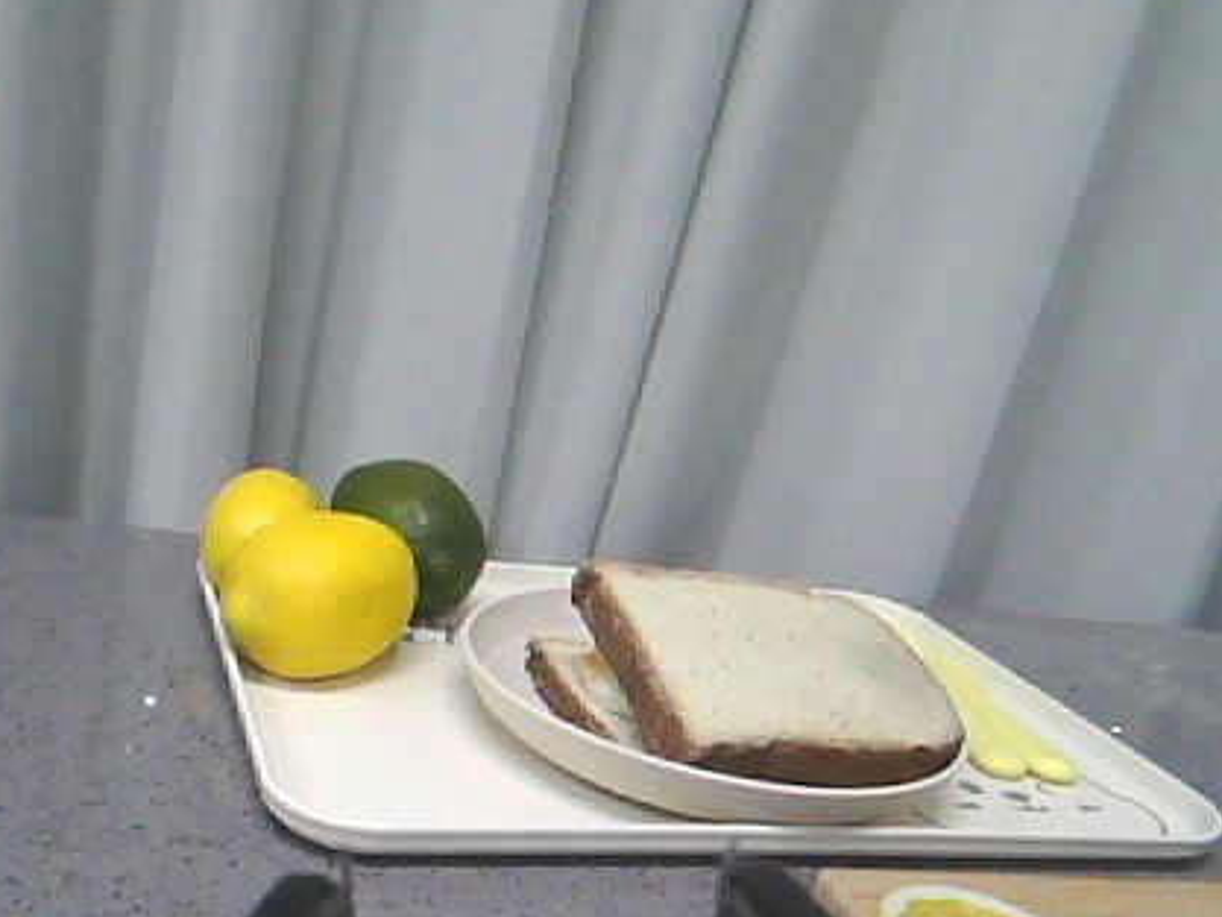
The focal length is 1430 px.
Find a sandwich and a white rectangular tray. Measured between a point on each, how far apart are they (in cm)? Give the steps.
Sandwich: pixel (742, 675), depth ~ 52.4 cm
White rectangular tray: pixel (385, 760), depth ~ 51.0 cm
Gap across the image ~ 13.3 cm
Depth gap = 52.4 - 51.0 = 1.4 cm
Straight-line distance = sqrt(gap across the image**2 + depth gap**2) = sqrt(13.3**2 + 1.4**2) = 13.4 cm
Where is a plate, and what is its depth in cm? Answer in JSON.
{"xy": [737, 792], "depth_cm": 48.0}
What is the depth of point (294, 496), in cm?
61.4
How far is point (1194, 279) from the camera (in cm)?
84.2
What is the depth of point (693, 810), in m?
0.49
